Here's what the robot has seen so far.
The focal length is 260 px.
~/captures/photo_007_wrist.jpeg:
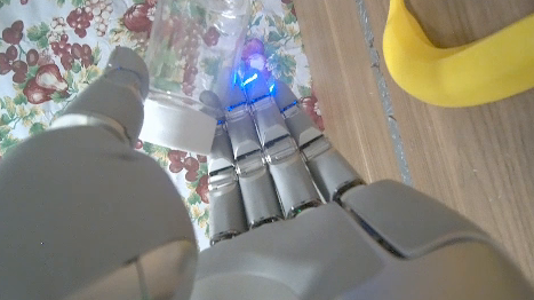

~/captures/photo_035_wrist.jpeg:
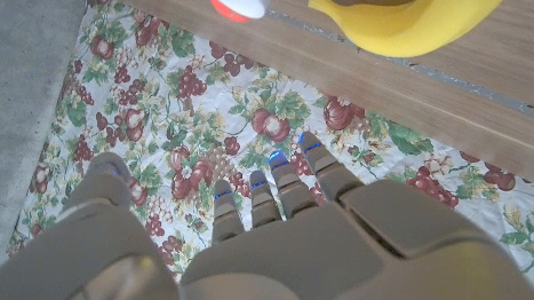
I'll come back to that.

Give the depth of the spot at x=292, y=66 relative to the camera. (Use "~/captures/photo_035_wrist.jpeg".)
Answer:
51.4 cm or so.
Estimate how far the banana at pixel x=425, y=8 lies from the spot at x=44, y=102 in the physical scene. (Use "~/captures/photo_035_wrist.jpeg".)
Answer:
Straight line: 106.4 cm.
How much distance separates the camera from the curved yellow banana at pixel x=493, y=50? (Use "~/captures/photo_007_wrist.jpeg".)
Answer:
Looks like 13.8 cm.
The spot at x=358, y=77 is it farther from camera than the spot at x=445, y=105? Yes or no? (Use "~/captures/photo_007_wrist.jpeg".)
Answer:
yes
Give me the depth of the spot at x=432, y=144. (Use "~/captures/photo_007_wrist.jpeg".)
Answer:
The spot at x=432, y=144 sits about 24.2 cm away.
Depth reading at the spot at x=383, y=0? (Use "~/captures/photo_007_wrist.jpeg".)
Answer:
26.5 cm.
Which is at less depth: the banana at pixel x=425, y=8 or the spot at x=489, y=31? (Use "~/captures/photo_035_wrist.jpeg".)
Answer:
The nearer one is the banana at pixel x=425, y=8.
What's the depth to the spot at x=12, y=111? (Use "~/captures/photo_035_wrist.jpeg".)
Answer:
The depth is 75.8 cm.
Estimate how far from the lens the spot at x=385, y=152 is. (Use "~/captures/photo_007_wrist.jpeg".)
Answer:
Maybe 32.7 cm.
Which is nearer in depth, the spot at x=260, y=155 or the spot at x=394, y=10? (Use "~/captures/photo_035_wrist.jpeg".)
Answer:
The spot at x=394, y=10 is closer to the camera.
